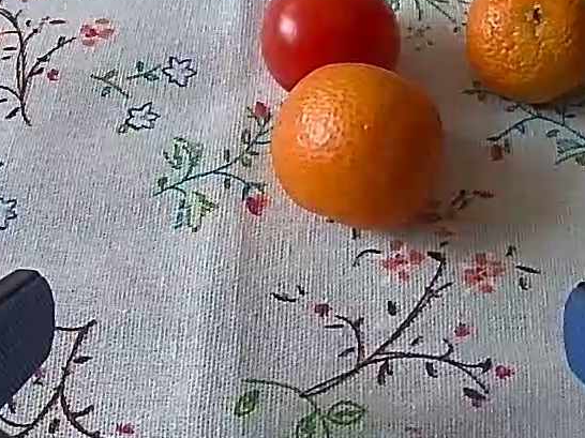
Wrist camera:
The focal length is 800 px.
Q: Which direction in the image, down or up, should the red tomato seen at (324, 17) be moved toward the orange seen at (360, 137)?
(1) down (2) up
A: (1)
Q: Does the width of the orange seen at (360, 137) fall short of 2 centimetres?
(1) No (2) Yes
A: (1)
